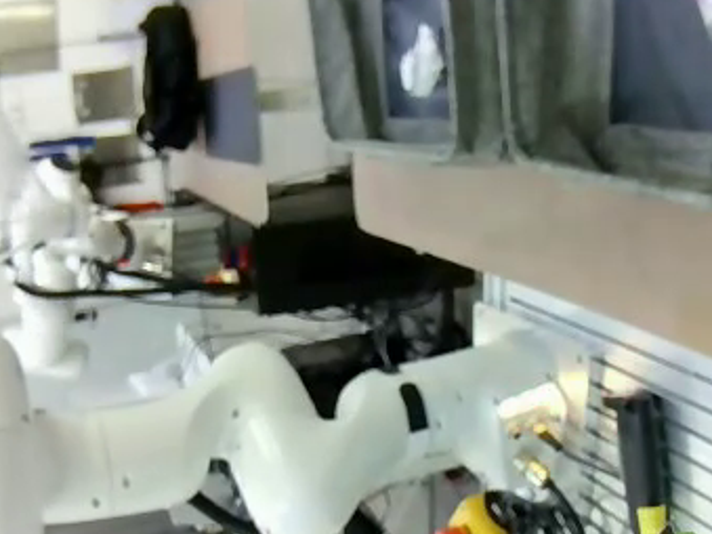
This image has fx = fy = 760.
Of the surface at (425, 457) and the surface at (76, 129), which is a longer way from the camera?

surface at (76, 129)

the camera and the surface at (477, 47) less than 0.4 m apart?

no

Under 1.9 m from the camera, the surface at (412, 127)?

yes

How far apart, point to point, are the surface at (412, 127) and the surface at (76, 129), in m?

5.561

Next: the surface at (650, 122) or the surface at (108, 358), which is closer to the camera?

surface at (650, 122)

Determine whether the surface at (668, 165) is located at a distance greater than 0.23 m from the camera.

yes

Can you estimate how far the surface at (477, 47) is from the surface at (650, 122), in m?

0.179

